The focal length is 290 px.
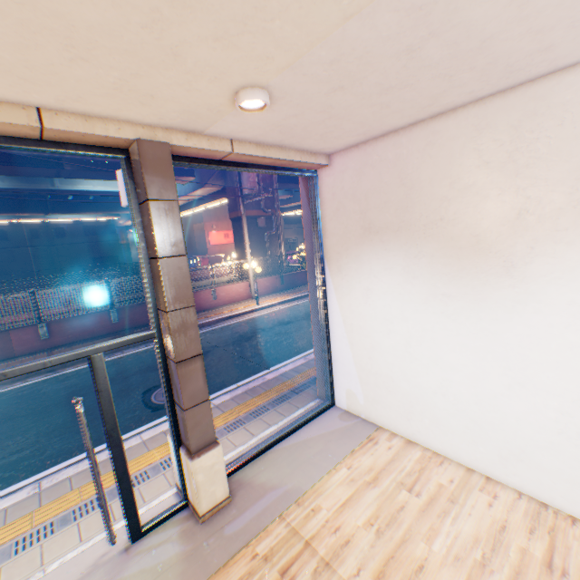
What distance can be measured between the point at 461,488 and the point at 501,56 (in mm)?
4441

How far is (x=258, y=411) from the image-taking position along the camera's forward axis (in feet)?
18.1

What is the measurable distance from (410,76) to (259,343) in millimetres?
8571

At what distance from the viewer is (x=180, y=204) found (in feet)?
81.7

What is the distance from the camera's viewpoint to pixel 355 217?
4.41m

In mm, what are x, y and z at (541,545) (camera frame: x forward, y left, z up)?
(2850, -2471, -2507)

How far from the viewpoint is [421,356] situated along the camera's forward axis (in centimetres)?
403

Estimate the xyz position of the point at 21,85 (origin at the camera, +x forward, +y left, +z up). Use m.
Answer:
(2.00, 1.85, 1.41)

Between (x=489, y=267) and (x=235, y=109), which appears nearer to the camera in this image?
(x=235, y=109)

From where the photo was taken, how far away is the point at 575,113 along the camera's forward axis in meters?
2.54

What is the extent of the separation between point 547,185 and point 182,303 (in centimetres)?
380

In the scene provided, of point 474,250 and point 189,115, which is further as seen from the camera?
point 474,250

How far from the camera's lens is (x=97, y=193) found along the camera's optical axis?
21.4 metres

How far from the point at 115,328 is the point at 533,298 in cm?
1349

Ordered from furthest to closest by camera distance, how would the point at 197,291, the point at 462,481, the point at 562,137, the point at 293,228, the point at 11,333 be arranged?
1. the point at 293,228
2. the point at 197,291
3. the point at 11,333
4. the point at 462,481
5. the point at 562,137

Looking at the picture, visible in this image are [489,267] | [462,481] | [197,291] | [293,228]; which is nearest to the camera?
[489,267]

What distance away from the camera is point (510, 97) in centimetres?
283

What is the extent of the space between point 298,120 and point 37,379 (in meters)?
10.5

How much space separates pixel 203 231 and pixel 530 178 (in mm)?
35063

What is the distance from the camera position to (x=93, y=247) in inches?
1885

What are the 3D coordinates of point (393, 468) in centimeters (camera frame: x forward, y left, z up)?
(393, -140, -242)

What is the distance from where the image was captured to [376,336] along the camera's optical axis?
14.9 feet

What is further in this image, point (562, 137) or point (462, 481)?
point (462, 481)
